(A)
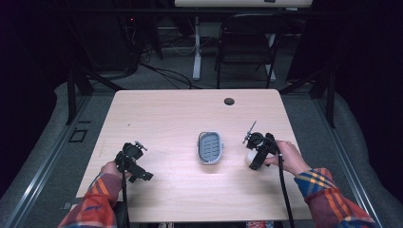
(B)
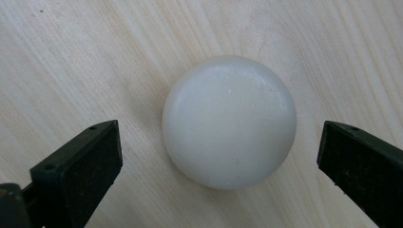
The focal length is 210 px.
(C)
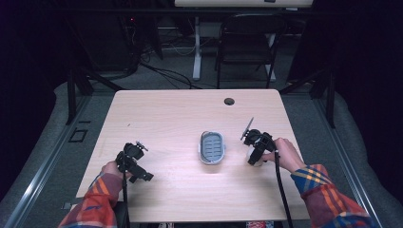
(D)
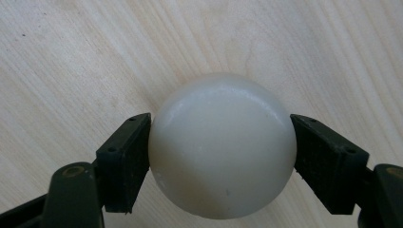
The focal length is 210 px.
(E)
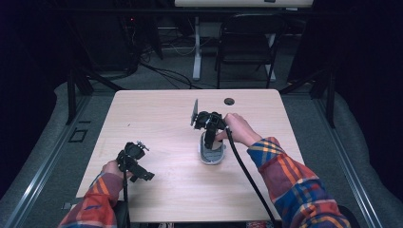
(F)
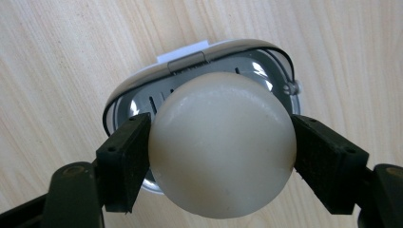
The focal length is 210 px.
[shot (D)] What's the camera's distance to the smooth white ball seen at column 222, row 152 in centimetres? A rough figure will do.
8

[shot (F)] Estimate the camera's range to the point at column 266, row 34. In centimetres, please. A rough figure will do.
17

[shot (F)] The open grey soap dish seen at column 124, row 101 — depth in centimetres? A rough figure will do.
11

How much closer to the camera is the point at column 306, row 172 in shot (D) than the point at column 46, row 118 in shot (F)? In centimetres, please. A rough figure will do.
9

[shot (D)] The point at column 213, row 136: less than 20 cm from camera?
yes

